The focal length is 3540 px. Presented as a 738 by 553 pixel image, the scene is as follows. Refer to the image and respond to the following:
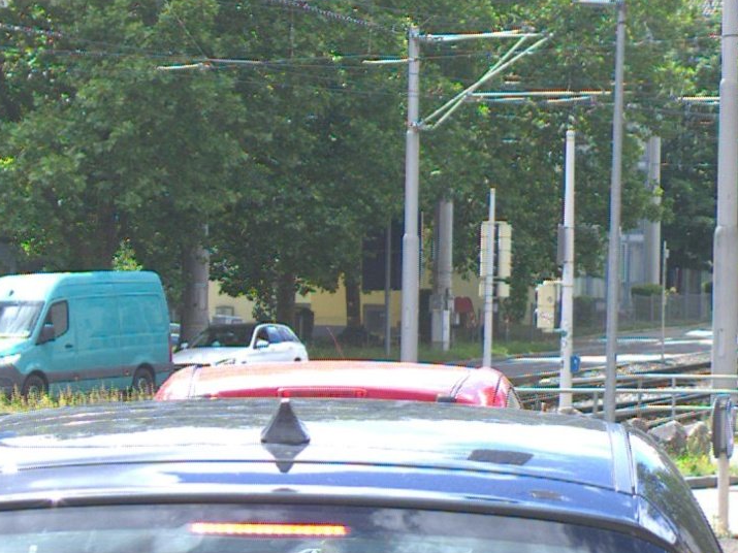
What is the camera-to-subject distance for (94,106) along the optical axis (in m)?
77.9

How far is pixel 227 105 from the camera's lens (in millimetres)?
71183

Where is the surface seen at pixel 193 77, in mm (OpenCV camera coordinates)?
(-3485, -3910, 70179)

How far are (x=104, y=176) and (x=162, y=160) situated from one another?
69.4 inches

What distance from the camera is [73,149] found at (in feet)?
233

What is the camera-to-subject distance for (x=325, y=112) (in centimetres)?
7497

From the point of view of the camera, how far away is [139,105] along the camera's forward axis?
7065 centimetres

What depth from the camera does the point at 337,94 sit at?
74022 millimetres

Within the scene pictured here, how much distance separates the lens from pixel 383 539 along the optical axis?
4609 mm

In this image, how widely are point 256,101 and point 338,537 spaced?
67.1m

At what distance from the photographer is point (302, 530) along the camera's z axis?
4.75 meters

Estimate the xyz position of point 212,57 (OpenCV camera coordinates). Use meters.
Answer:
(-3.13, -4.35, 70.75)

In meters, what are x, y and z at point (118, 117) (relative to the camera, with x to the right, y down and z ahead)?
(-5.10, -3.22, 71.90)

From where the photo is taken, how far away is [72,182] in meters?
70.7

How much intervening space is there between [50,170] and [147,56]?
3419 mm
